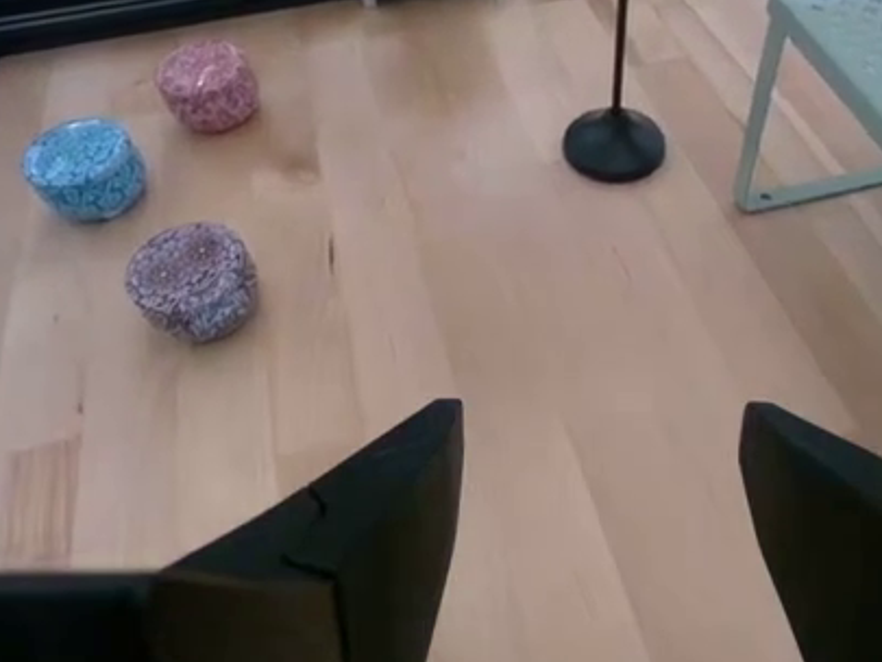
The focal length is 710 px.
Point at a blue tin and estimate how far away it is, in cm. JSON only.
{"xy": [83, 166], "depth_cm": 41.9}
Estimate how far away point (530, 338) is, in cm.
38.9
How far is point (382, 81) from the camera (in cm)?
52.8
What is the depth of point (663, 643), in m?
0.30
